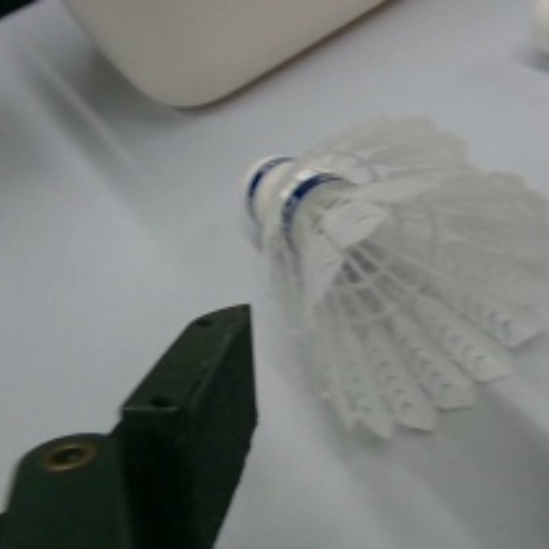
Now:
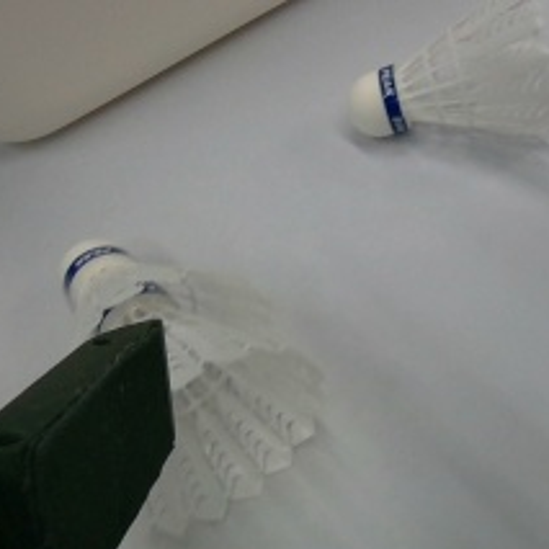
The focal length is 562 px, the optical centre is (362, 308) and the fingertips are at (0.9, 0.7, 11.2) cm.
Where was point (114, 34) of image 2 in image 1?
out of view
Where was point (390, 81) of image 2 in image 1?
out of view
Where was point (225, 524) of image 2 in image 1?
[434, 433]
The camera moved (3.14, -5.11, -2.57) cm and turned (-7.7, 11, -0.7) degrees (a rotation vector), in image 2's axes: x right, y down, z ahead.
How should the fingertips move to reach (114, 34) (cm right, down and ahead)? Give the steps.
In image 1: out of view, so can't triangulate
Estimated depth ≈ 23.1 cm
Right of the camera ≈ -10.3 cm
Down from the camera ≈ -11.4 cm
Offset = (right, down, depth) - fingertips = (-10.3, -11.4, 23.1) - (0.9, 0.7, 11.2) = (-11.2, -12.1, 11.9) cm
If I closed now, would that point be between the fingertips? no
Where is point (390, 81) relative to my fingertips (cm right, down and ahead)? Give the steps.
In image 1: out of view, so can't triangulate
Estimated depth ≈ 21.3 cm
Right of the camera = (x - centre x) · depth / focal length = (390 - 362) · 21.3 / 562 = 1.1 cm
Down from the camera = (y - centre y) · depth / focal length = (81 - 308) · 21.3 / 562 = -8.6 cm
Offset = (right, down, depth) - fingertips = (1.1, -8.6, 21.3) - (0.9, 0.7, 11.2) = (0.2, -9.3, 10.1) cm
If I closed now, would that point be between the fingertips? no
